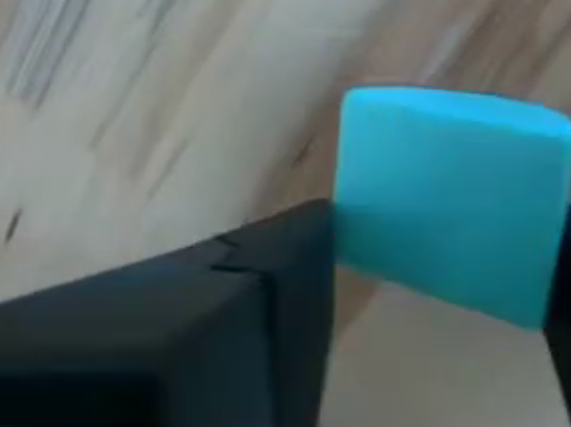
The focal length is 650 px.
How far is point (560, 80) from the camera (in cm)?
10.4
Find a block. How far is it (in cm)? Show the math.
Location: (454, 159)
Edges: (337, 174), (563, 223)
Size in pixels = sqrt((563 - 337)**2 + (223 - 174)**2) = 231 px
Actual size ~ 3.2 cm
Depth = focal length * actual size / size in pixels = 650 * 3.2 / 231 = 9.0 cm
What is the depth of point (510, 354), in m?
0.116
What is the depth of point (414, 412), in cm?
12.2
